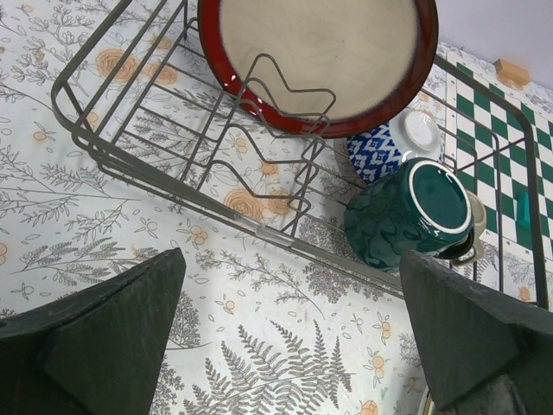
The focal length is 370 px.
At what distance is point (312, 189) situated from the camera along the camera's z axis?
0.380 metres

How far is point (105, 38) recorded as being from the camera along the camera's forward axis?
37.2 centimetres

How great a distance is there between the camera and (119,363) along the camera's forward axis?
9.7 centimetres

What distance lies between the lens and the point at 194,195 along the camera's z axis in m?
0.241

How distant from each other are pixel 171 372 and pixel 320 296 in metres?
0.147

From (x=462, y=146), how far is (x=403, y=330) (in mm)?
301

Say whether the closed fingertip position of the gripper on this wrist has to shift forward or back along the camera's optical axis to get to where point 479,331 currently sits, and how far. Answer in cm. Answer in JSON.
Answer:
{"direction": "back", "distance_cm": 6.7}

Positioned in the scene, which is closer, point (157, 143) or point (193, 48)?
point (157, 143)

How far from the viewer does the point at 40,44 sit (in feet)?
1.131

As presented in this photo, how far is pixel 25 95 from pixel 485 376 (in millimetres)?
379

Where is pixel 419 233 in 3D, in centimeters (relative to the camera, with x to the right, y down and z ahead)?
(11.7, 2.1, 29.8)

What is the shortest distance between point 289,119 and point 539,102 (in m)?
0.572

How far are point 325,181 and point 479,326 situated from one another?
0.330 metres

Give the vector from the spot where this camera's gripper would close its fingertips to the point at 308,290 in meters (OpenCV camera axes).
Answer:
(0.025, 0.058, 0.204)

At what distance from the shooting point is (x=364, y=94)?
35.2 cm

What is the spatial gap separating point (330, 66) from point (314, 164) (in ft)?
0.336

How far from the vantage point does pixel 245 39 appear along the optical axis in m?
0.338

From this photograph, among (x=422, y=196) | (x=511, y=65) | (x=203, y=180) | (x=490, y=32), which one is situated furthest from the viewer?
(x=511, y=65)

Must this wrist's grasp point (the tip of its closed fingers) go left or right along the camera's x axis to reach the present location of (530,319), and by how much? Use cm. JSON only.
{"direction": "right", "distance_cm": 4.8}

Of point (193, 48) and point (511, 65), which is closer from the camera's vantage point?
point (193, 48)

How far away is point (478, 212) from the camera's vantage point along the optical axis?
371mm

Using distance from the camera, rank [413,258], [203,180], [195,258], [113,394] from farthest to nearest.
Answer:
[203,180] > [195,258] > [413,258] > [113,394]

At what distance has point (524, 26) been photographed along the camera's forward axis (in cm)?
58.5

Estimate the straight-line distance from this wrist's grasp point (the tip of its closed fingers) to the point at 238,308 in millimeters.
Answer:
190

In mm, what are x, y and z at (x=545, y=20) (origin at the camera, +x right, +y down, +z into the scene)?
(434, -302, 574)

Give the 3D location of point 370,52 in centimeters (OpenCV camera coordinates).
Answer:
(8.2, -13.5, 31.9)
